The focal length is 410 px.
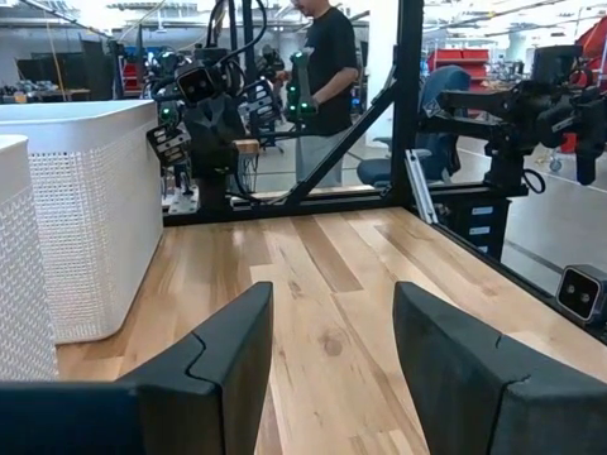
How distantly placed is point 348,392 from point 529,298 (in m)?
0.261

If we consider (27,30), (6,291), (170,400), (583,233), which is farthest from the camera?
(27,30)

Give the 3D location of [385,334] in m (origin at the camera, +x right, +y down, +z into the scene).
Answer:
(0.081, 0.106, 0.406)

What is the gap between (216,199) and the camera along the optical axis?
2.410 feet

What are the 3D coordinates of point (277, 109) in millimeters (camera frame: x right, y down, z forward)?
(-38, -171, 595)

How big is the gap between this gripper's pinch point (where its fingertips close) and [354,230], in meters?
0.584

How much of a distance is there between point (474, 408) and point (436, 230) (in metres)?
0.642

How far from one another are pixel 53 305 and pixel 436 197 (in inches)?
26.71

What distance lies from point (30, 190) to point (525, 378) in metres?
0.235

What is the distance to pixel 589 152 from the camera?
67.1 cm

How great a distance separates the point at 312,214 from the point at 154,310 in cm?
38.5

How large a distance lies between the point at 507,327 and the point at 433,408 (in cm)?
38.0

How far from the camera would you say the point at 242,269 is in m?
0.555

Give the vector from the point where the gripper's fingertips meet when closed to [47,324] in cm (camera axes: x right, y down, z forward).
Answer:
(-15.3, 3.4, 11.6)

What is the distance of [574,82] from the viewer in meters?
0.709

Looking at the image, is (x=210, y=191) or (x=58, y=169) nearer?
(x=58, y=169)

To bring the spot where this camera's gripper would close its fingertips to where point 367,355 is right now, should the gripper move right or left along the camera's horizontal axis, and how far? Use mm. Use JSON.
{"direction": "right", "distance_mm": 49}

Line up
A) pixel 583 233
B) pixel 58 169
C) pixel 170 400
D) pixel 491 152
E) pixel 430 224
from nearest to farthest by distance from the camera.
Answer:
pixel 170 400, pixel 58 169, pixel 430 224, pixel 491 152, pixel 583 233

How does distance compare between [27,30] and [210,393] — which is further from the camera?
[27,30]

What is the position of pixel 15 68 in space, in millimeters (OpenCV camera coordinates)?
(-2981, -1645, 4197)

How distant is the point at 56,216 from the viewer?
0.358 meters

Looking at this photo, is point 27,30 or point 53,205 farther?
point 27,30

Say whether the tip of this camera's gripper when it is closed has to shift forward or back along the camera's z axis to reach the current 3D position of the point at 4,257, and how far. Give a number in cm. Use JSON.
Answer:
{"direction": "forward", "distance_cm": 7.0}

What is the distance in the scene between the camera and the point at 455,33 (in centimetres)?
440.1

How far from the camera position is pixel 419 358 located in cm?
8.8

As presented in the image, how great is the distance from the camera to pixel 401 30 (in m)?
0.695

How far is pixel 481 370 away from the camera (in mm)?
64
